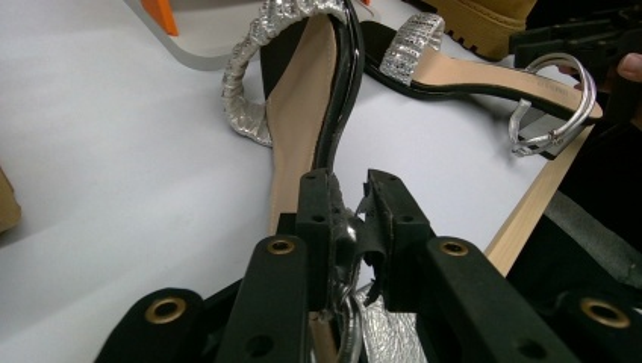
Operator: Tell me how much more distant the spot at pixel 503,82 is than the spot at pixel 239,224.
a: 12.1 inches
b: 7.7 inches
c: 19.0 inches
d: 4.9 inches
Robot: d: 4.9 inches
Operator: Given the spot at pixel 144,37 and the spot at pixel 432,126, return the one farther from the camera.
a: the spot at pixel 144,37
b: the spot at pixel 432,126
Robot: b: the spot at pixel 432,126
Operator: Depth estimate for the spot at pixel 427,150, please.
a: 17.3 inches
b: 10.6 inches
Robot: b: 10.6 inches
Operator: Depth of the spot at pixel 607,38 from the viewer?
a: 11.6 inches
b: 20.5 inches
Robot: a: 11.6 inches
